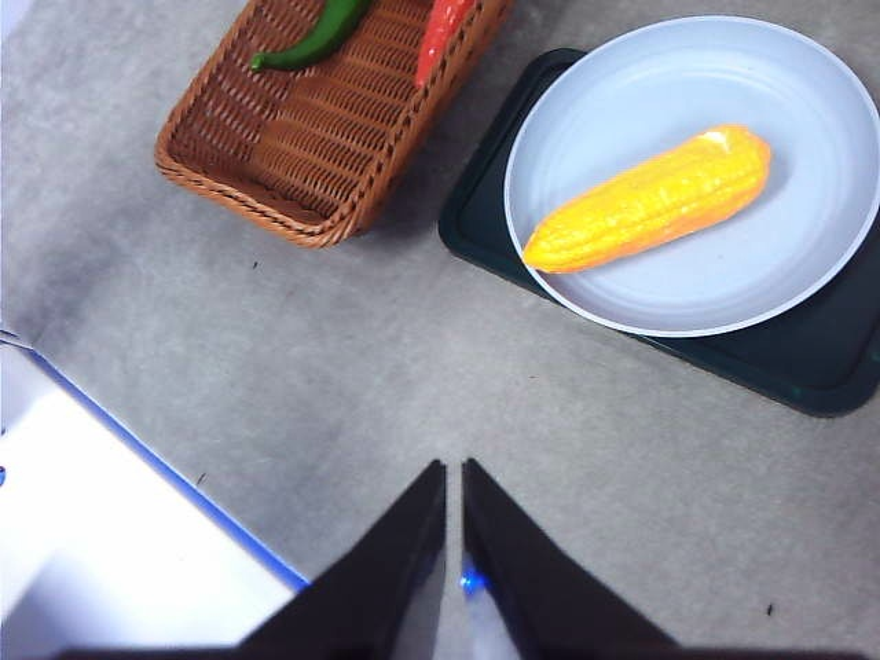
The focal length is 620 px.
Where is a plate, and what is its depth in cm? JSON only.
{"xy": [715, 282], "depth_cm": 34.4}
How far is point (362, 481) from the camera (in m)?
0.383
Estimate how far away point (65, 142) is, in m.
0.595
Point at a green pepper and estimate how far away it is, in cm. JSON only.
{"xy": [305, 41], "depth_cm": 46.7}
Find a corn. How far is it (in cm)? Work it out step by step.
Pixel: (646, 202)
Opposite edges: (530, 266), (769, 148)
Span in pixels = sqrt((769 - 530)**2 + (266 - 148)**2) = 267 px
Physical span ~ 13.6 cm
Distance from the camera = focal length * physical span / span in pixels = 620 * 13.6 / 267 = 31.6 cm
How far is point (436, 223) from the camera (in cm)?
42.6
